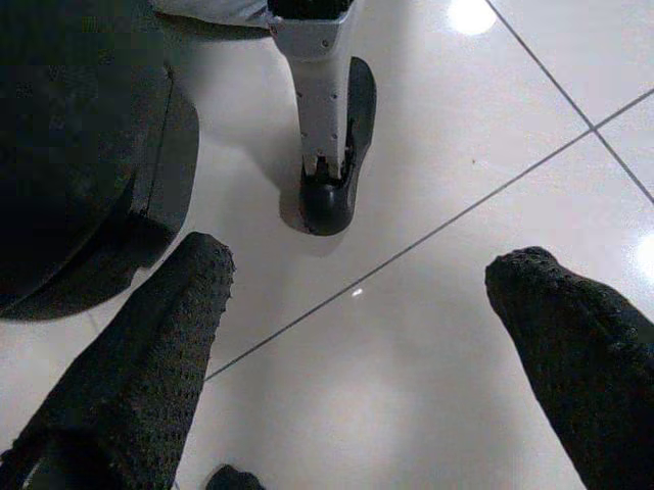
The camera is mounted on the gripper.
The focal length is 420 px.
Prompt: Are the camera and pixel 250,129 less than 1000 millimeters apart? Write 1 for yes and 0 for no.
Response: 1

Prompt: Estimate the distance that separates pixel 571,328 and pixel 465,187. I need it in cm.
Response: I get 44.3 centimeters.

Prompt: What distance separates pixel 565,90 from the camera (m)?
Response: Its depth is about 0.483 meters.

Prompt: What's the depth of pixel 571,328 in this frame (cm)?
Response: Roughly 7.3 centimeters from the viewpoint.

